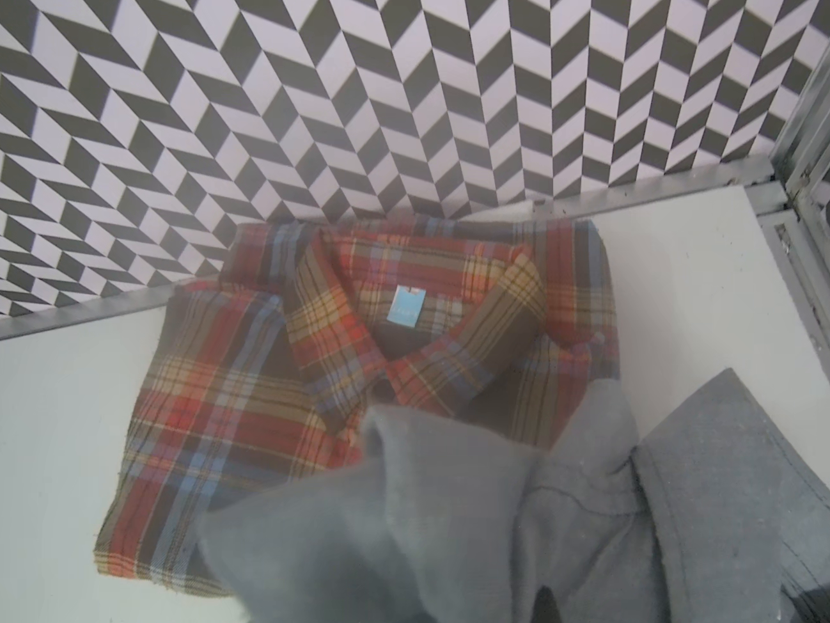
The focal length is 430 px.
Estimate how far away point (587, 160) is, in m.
0.350
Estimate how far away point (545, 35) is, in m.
0.267
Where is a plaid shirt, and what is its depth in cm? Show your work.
Pixel: (297, 396)
Opposite edges: (122, 464), (600, 240)
Size in pixels = sqrt((600 - 122)^2 + (464 - 240)^2) = 528 px
Actual size: about 36.1 cm
Distance from the camera = focal length * actual size / size in pixels = 430 * 36.1 / 528 = 29.4 cm
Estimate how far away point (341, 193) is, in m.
0.355
